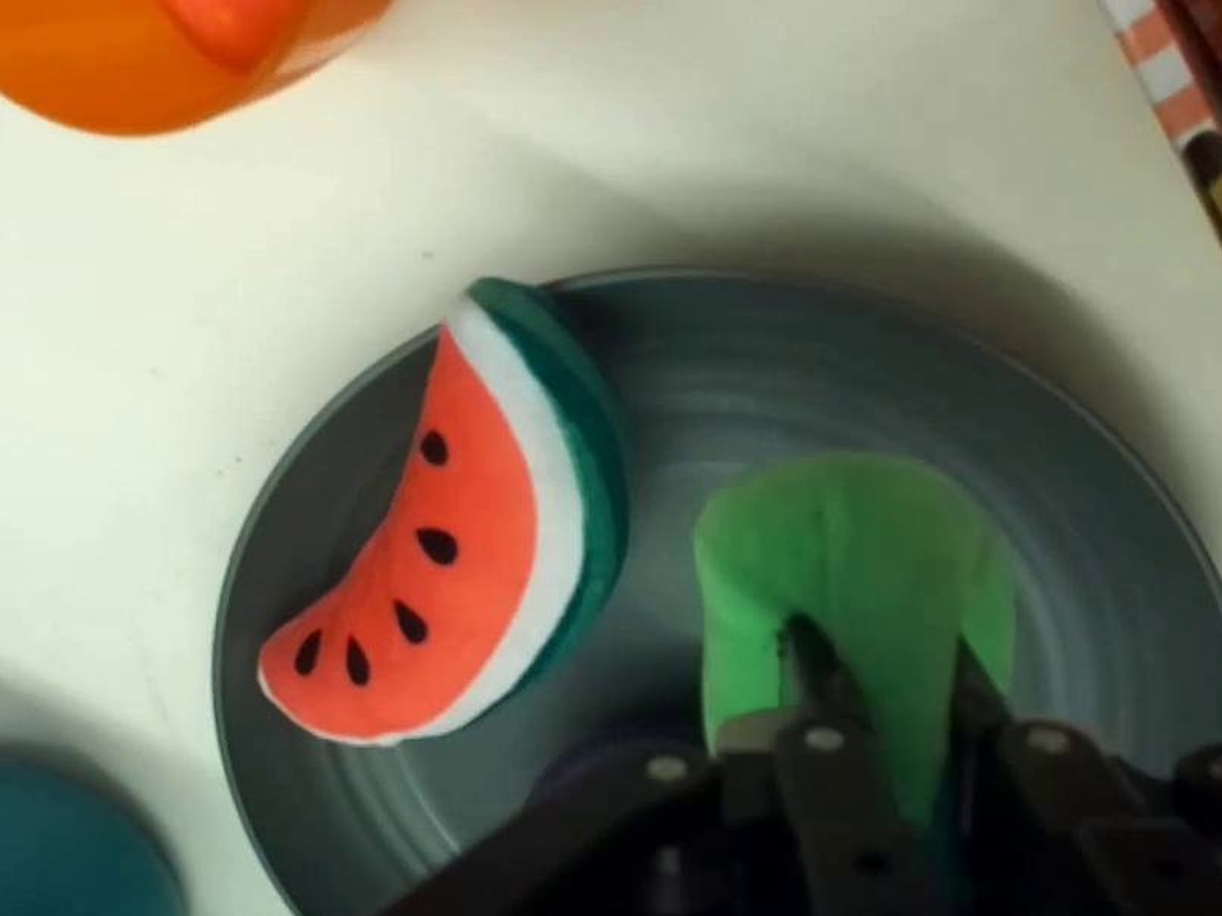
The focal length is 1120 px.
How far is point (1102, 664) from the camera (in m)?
0.265
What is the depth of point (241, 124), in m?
0.254
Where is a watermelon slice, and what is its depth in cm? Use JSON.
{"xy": [469, 595], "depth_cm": 23.0}
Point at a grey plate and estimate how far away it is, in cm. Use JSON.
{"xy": [760, 367], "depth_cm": 24.5}
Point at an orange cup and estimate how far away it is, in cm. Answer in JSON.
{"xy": [117, 66], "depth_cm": 19.7}
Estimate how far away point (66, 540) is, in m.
0.307
